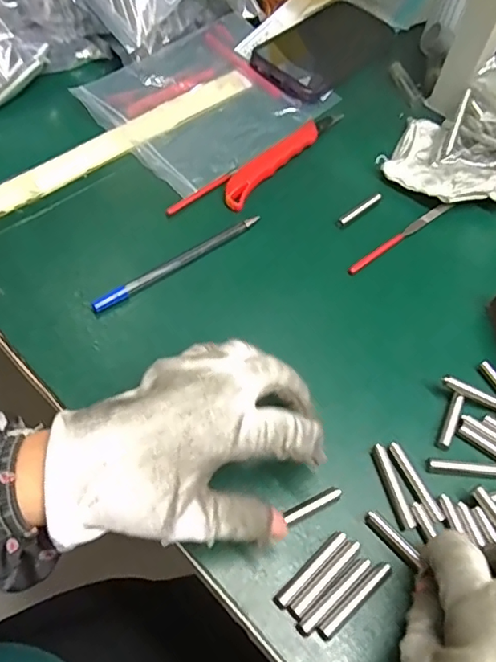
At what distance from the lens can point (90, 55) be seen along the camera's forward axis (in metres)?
0.513

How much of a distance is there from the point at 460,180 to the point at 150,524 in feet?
1.192

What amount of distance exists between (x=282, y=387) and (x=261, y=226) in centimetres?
17.4

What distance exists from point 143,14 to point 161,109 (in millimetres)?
84

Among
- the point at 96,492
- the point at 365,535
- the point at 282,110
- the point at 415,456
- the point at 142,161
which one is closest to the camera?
the point at 96,492

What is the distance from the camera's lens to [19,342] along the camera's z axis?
0.337 metres

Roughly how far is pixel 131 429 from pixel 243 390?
0.056 m

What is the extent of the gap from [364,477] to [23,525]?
0.180 metres

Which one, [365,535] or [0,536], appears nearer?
[0,536]

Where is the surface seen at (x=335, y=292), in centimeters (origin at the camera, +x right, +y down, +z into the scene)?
(6.3, -2.7, 37.9)

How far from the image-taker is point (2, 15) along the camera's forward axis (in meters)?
0.450

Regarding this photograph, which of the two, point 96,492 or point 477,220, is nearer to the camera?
point 96,492

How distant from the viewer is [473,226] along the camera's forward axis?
0.437 m

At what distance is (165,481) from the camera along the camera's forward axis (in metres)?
0.231

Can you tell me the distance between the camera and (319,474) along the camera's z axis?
11.85 inches

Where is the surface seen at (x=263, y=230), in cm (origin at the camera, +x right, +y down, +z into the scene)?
(1.2, -7.6, 40.3)

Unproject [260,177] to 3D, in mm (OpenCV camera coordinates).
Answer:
(10, -125, 430)

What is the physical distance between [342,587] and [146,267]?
0.232 meters

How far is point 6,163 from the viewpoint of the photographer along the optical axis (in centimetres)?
49.8

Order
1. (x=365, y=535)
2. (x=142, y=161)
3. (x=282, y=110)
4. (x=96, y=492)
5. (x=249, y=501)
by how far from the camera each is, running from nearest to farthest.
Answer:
(x=96, y=492) → (x=249, y=501) → (x=365, y=535) → (x=142, y=161) → (x=282, y=110)

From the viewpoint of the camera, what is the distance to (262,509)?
25.1 centimetres

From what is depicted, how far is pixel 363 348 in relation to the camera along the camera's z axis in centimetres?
35.7

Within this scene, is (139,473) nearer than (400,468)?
Yes
